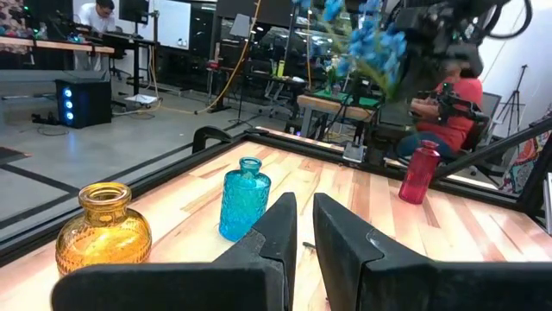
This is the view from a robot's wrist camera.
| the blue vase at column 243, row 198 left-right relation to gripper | Left |
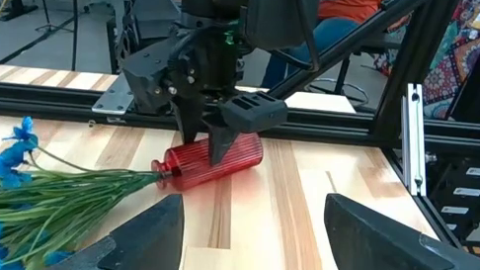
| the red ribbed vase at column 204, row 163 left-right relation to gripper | Left |
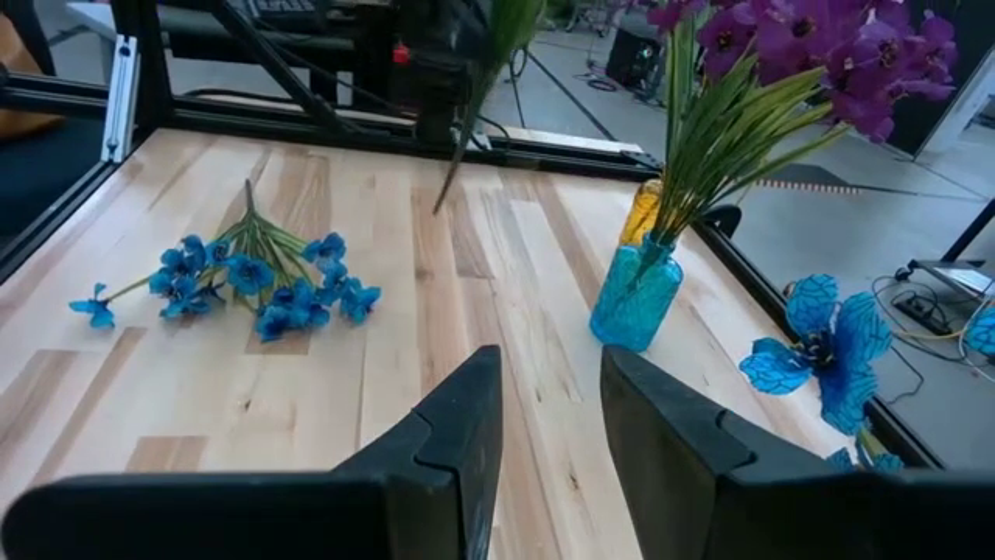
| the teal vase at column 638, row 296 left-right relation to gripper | Right |
